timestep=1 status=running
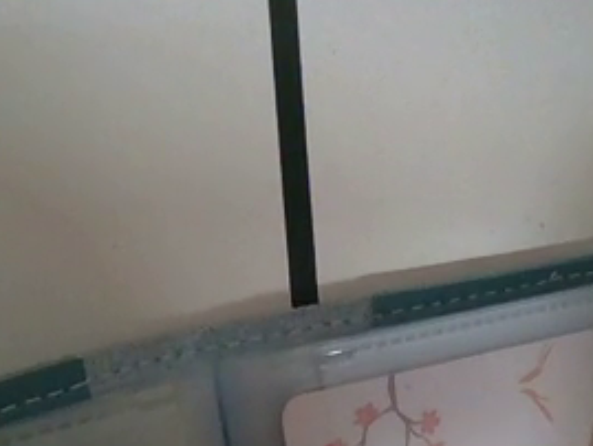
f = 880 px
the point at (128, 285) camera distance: 11.3 cm
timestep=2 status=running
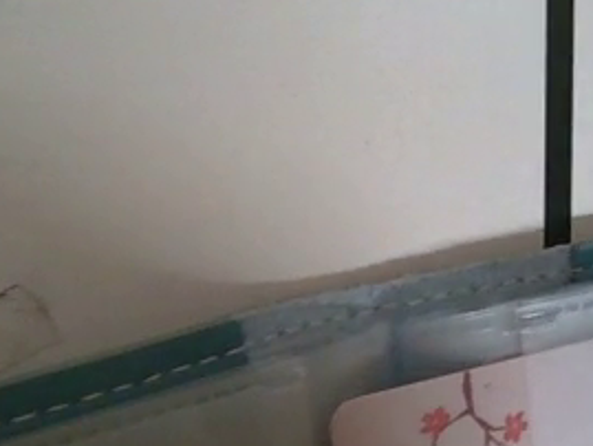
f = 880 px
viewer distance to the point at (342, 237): 9.7 cm
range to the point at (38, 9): 8.8 cm
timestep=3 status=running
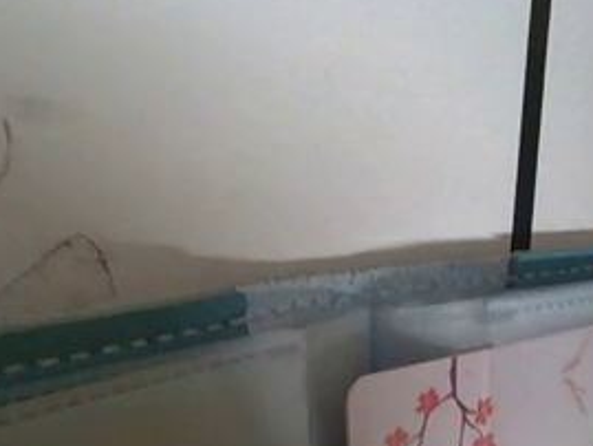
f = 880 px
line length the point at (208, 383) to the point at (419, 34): 5.0 cm
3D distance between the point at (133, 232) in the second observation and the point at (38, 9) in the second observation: 2.3 cm
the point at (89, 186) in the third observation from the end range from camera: 11.3 cm
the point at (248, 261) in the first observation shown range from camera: 11.9 cm
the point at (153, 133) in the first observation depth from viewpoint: 11.5 cm
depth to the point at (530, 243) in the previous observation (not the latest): 10.4 cm
